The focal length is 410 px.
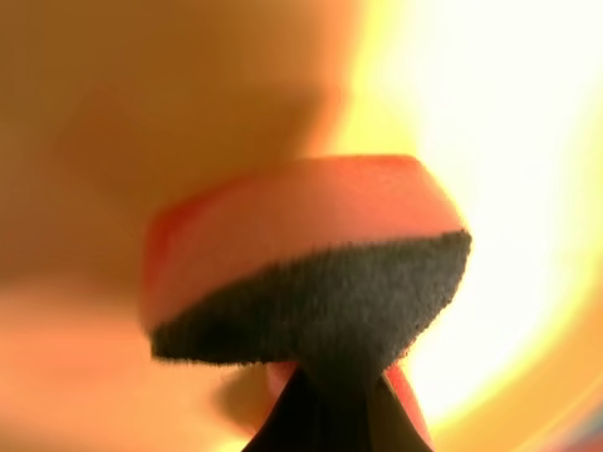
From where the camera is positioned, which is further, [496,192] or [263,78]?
[496,192]

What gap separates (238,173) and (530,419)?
13.8 cm

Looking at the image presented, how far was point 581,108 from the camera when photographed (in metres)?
0.082

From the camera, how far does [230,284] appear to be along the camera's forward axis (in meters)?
0.065

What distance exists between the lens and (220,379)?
0.103 meters

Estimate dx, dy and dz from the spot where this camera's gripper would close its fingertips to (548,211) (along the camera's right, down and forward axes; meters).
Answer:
(0.053, -0.038, 0.000)

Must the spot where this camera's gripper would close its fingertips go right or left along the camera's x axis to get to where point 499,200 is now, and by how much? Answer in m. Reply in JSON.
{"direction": "right", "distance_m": 0.038}

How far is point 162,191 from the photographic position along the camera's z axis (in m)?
0.075

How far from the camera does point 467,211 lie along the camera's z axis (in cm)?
9.0

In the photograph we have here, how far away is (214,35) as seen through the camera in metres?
0.064

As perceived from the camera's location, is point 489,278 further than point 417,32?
Yes

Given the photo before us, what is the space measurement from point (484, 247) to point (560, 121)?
0.034m

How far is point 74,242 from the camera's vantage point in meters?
0.077

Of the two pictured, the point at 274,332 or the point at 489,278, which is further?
the point at 489,278

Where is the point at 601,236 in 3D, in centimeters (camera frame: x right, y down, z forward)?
(8.1, 0.3, 10.3)

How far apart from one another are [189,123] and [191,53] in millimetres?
11

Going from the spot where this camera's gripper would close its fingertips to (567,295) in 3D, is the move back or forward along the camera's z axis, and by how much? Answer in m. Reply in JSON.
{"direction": "forward", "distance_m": 0.022}

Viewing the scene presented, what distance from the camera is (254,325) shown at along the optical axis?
66mm

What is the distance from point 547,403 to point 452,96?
12.4 centimetres

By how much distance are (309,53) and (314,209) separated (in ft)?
0.085

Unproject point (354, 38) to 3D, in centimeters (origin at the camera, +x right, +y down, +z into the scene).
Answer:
(0.9, -3.1, 6.7)

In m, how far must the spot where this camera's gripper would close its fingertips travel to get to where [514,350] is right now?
0.071

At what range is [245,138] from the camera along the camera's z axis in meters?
0.073

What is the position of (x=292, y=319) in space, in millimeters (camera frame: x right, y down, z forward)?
(-1, 15, 65)

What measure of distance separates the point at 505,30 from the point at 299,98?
4.0cm
